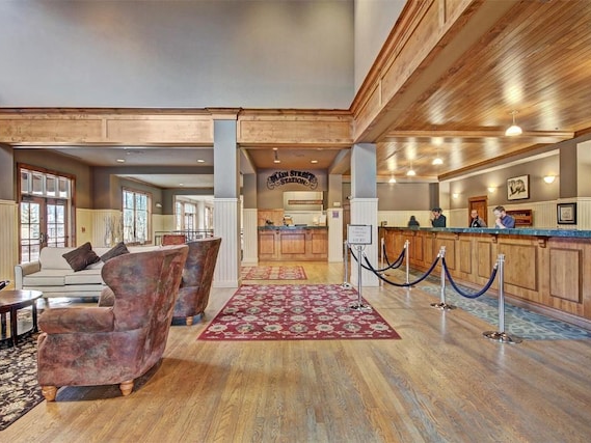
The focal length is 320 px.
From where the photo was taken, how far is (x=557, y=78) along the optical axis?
14.0ft

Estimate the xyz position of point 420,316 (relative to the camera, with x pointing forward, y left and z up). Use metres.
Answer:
(4.01, -1.55, -1.19)

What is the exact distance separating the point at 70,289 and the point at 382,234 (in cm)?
784

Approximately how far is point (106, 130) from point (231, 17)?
122 inches

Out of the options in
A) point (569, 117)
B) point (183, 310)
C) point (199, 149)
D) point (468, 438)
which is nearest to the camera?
point (468, 438)

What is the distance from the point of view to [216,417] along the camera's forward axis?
6.48ft

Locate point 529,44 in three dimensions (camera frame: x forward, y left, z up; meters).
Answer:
(3.40, -2.47, 1.88)

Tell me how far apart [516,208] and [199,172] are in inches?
369

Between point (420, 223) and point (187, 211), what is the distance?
1117 cm

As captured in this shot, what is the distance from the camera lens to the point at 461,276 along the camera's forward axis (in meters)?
5.79

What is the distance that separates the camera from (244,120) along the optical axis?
19.8 ft

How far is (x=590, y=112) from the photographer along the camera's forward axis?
5641 millimetres

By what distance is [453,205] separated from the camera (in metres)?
12.2

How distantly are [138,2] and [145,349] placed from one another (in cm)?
625

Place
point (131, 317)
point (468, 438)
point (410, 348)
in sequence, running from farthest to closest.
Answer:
point (410, 348), point (131, 317), point (468, 438)

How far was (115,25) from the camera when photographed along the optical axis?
582cm

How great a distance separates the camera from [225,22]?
19.4 ft

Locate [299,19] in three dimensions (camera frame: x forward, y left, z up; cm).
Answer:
(595, -8, 375)

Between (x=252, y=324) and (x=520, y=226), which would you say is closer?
(x=252, y=324)

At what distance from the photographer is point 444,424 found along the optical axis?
6.19ft

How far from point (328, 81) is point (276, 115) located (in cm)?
115

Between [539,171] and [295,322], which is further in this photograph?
[539,171]
